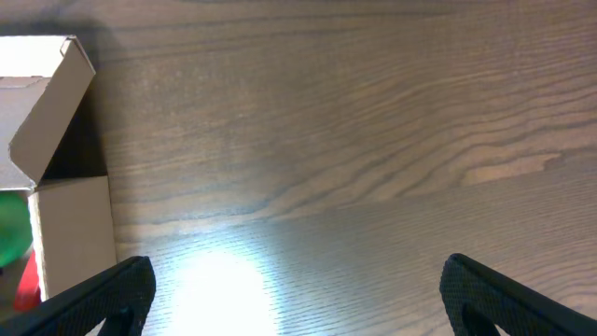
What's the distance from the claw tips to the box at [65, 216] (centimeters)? 25.5
